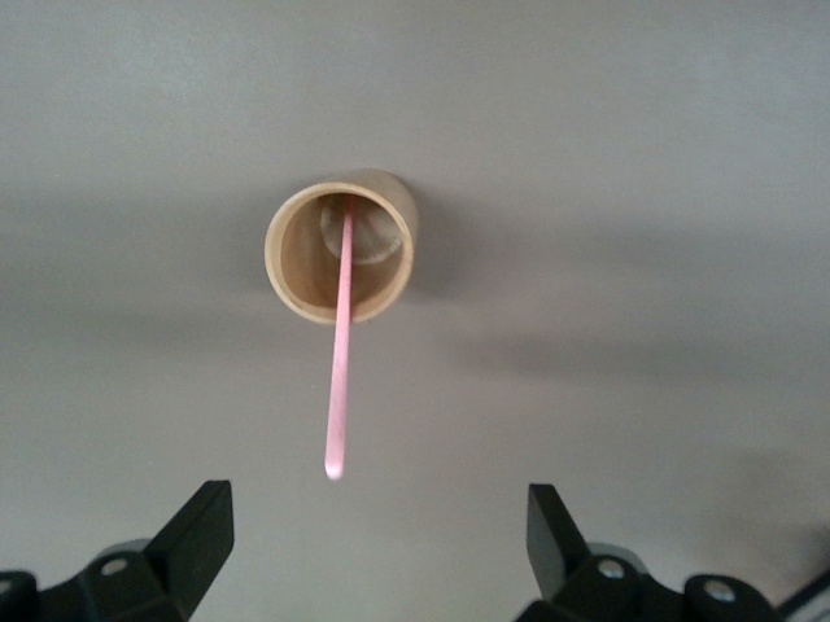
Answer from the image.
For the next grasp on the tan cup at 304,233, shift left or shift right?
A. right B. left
B.
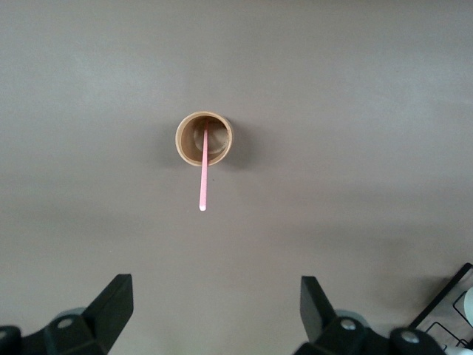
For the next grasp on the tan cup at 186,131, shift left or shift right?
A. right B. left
B.
